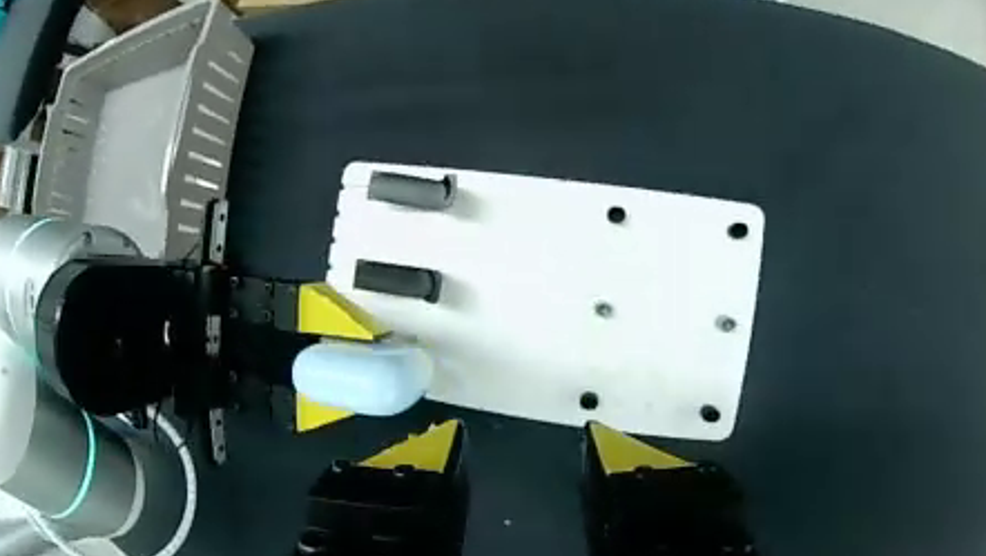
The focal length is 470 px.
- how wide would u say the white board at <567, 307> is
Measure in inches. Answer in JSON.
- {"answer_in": 6.2}
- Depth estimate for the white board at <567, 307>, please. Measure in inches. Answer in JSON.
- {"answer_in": 11.7}
